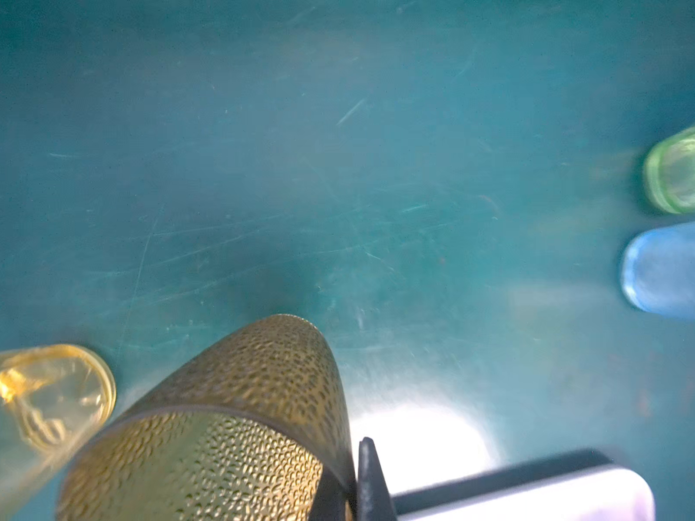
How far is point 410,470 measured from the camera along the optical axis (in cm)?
21.0

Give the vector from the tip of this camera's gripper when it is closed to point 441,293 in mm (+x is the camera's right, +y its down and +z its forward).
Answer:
(71, -34, 128)

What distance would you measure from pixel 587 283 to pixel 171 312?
315 mm

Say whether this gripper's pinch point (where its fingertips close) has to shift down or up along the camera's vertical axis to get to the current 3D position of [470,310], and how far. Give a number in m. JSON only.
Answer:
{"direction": "up", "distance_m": 0.022}

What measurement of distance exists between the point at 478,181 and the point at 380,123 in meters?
0.083

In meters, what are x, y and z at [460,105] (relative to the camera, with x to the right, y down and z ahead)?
(0.083, -0.105, 0.223)

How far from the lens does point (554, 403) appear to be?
0.754ft

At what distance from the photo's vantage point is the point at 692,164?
0.722 ft

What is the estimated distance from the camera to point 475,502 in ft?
0.703

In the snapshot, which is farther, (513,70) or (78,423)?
(513,70)

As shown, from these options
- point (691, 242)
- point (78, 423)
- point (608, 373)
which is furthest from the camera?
point (608, 373)

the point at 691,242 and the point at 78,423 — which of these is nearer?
the point at 78,423

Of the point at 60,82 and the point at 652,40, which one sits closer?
the point at 60,82

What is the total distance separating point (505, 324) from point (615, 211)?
12.8 centimetres

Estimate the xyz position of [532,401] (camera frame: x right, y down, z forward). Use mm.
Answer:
(149, 107, 227)

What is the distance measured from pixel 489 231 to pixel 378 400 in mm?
145

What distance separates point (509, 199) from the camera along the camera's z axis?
0.746 feet

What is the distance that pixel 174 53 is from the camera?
195 millimetres

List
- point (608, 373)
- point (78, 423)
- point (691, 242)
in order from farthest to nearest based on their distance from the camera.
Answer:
point (608, 373) → point (691, 242) → point (78, 423)

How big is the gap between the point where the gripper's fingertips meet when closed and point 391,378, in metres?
0.128

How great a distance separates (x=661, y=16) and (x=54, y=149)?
17.64 inches

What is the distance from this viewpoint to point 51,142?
18.3 centimetres

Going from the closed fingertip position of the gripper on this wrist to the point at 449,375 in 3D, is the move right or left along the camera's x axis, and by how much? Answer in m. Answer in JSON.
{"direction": "right", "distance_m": 0.079}

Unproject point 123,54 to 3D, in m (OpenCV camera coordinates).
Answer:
(-0.138, -0.118, 0.191)

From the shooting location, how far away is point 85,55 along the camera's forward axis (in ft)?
0.616

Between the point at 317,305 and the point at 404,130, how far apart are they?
0.434ft

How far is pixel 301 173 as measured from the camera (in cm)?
20.5
